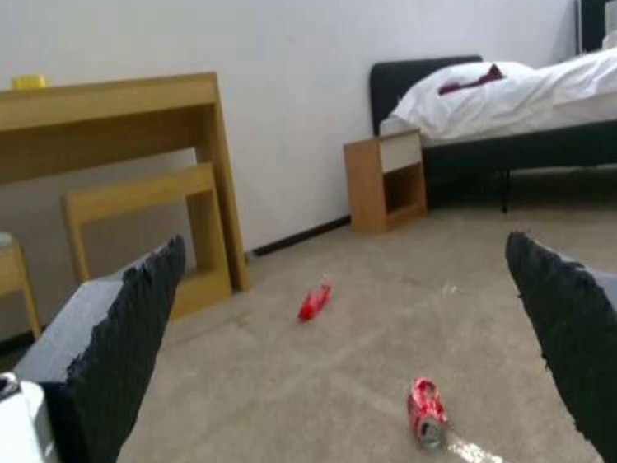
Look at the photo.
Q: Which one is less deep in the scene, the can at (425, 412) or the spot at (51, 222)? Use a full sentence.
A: In the comparison between the can at (425, 412) and the spot at (51, 222), the closer to the camera is the can at (425, 412).
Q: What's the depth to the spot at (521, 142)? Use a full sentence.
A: In this image, the depth of the spot at (521, 142) is roughly 215.1 centimeters.
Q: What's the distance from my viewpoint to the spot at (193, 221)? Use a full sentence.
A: The spot at (193, 221) is at a depth of 210.6 centimeters.
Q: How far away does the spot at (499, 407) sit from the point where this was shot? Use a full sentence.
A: The distance between the lens and the spot at (499, 407) is 81.8 centimeters.
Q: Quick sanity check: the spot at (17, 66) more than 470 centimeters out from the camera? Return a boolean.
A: false
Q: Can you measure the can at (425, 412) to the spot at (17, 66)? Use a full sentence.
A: From the can at (425, 412) to the spot at (17, 66) it is 208.9 centimeters.
